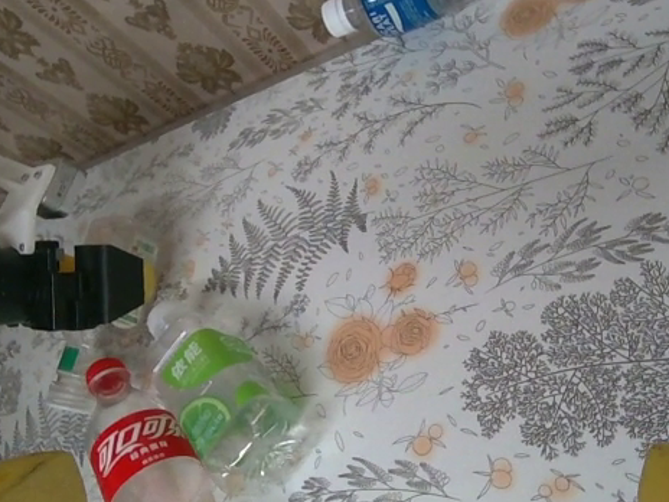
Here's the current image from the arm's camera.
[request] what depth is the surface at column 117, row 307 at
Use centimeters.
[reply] about 42.7 cm
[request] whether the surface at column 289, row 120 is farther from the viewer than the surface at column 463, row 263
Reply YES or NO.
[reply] YES
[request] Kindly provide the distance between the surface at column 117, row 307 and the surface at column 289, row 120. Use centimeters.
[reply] about 21.3 cm
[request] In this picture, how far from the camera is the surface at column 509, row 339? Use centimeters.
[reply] about 31.1 cm
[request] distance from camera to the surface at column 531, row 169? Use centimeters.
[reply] about 34.6 cm
